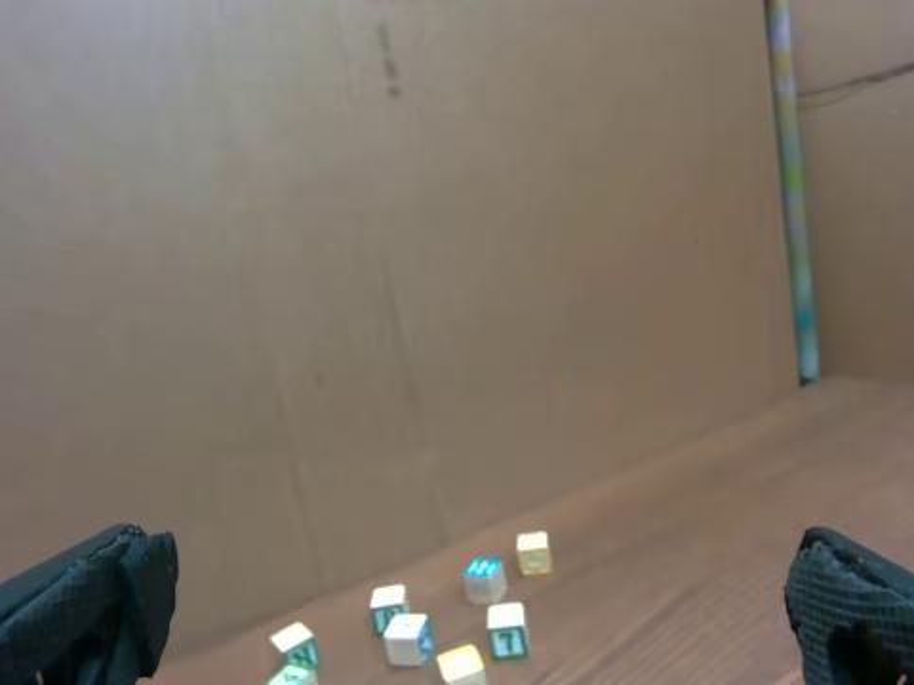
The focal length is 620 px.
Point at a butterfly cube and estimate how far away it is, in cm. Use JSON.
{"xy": [406, 636], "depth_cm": 52.6}
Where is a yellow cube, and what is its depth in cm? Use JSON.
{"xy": [534, 541], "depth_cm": 63.9}
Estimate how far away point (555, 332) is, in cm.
78.4
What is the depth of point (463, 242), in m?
0.713
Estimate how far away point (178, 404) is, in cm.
58.8
